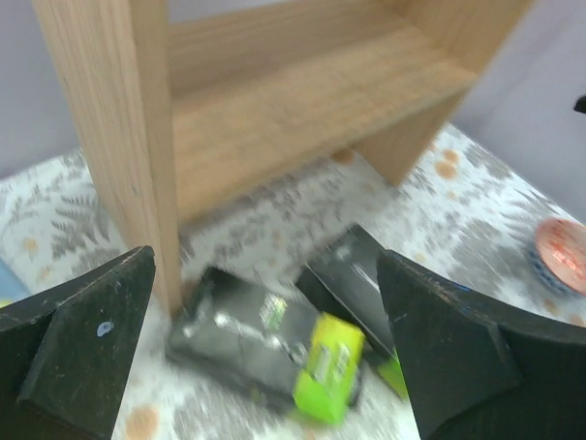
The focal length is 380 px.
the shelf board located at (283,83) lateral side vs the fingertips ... right
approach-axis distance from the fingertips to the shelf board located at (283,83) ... 23.2 cm
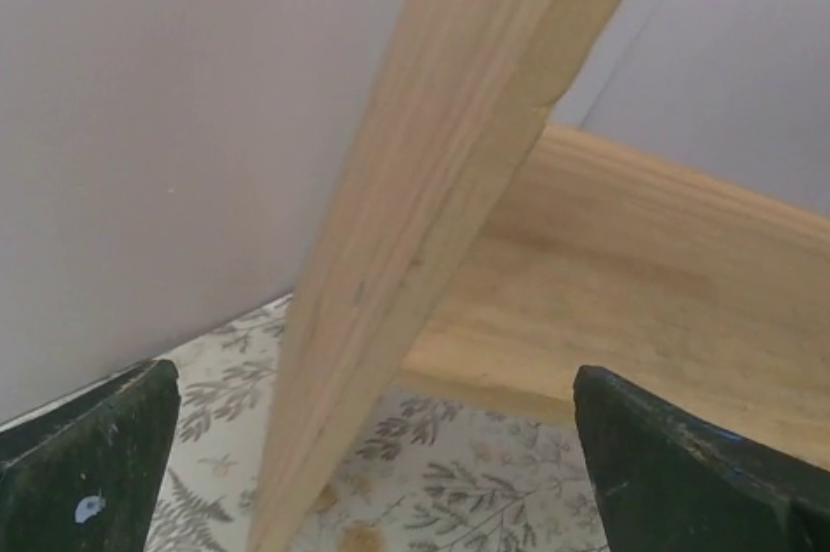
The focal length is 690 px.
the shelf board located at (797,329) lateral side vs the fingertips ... right
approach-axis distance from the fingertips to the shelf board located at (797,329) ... 12.1 cm
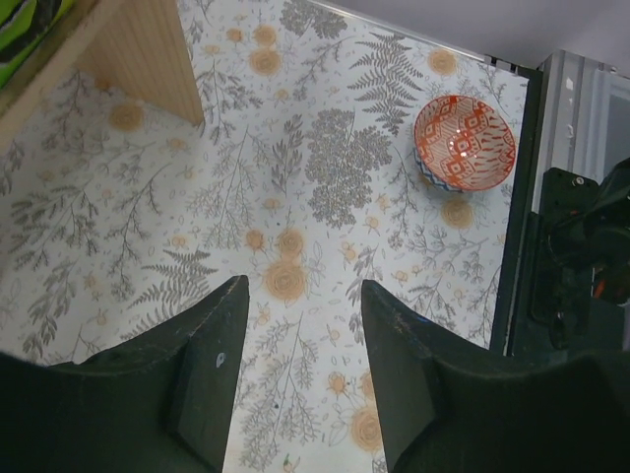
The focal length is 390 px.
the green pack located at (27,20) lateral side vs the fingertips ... left
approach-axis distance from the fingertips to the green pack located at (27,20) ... 12.5 cm
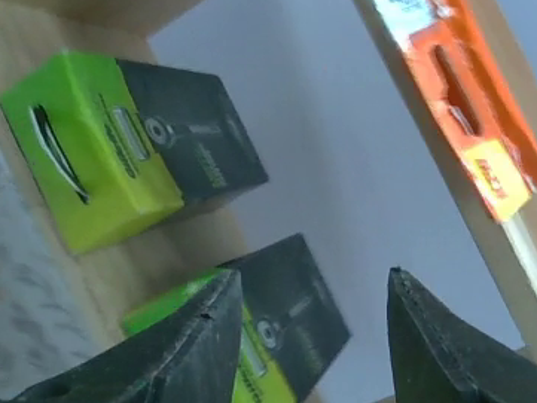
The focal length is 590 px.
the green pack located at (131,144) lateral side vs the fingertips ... left
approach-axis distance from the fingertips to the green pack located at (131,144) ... 15.8 cm
